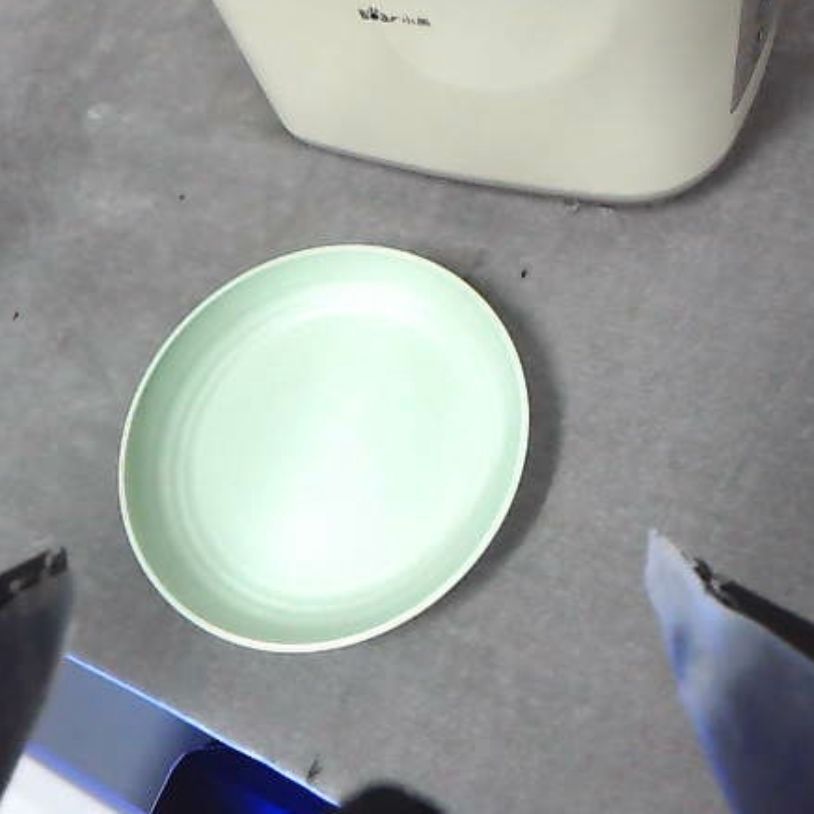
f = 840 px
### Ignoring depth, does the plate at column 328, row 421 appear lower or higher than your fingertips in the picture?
higher

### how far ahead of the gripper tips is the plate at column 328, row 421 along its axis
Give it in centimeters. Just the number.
25.8

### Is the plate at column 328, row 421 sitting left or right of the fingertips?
left

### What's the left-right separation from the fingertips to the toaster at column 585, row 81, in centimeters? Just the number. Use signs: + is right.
+8.4

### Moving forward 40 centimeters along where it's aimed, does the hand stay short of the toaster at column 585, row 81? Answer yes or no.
no

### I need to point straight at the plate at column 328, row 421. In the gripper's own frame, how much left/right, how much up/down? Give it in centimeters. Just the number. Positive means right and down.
(-2.0, +7.9)

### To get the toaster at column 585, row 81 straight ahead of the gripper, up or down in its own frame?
up

